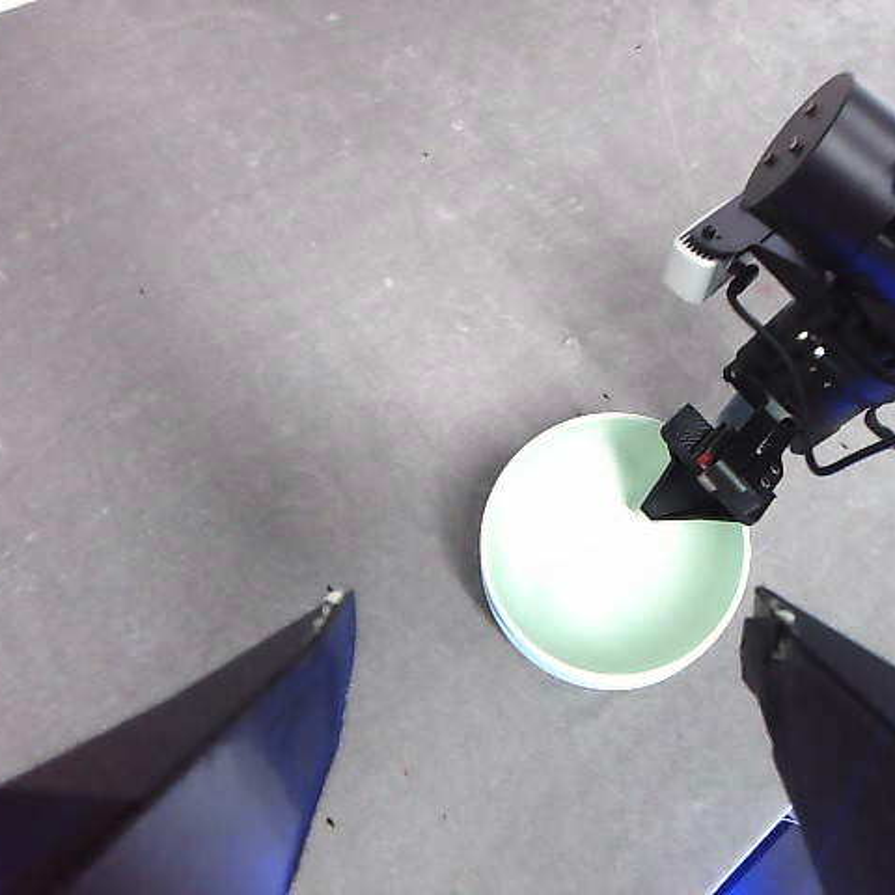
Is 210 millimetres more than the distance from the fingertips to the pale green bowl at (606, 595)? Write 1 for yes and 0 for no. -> 0
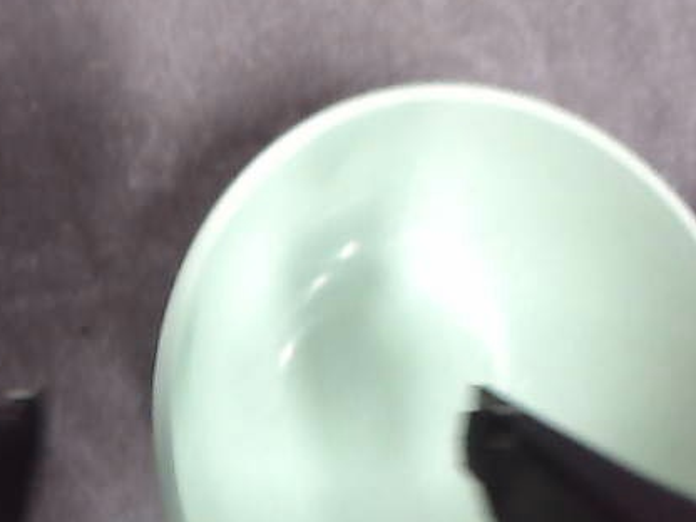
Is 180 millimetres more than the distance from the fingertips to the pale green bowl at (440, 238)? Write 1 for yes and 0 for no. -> 1
